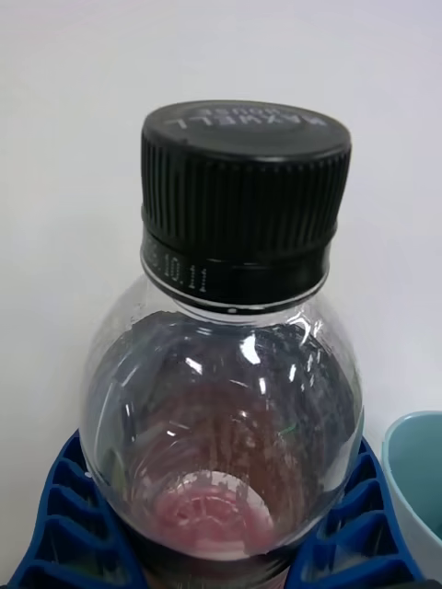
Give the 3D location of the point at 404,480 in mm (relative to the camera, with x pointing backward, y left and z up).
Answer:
(-357, -184, -184)

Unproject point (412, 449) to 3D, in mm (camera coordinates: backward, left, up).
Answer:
(-349, -187, -149)

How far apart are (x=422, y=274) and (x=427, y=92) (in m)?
0.154

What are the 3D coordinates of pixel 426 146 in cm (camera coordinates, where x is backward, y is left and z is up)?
(-28.7, -16.6, 12.0)

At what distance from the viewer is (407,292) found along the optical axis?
341 millimetres

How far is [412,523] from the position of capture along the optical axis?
0.250 meters

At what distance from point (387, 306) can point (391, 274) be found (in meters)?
0.031

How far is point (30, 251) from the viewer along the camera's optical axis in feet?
0.770

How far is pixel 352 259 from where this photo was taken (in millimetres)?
314

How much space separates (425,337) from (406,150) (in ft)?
0.656

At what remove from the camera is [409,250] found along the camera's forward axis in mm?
321

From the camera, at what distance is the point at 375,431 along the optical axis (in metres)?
0.404

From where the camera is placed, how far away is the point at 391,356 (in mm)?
369

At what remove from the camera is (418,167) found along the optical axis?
291 millimetres

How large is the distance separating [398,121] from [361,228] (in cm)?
8.4

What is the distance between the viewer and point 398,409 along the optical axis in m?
0.406
